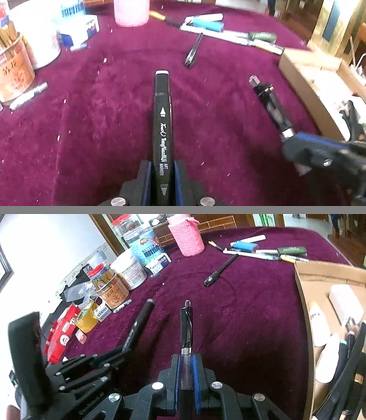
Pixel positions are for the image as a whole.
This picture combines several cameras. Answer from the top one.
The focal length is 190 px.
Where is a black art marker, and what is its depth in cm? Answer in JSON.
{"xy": [161, 136], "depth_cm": 12.8}
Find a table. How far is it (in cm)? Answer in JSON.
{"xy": [79, 129], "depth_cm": 19.7}
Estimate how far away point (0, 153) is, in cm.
16.6
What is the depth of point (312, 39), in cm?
154.4
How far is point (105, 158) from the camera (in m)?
0.17
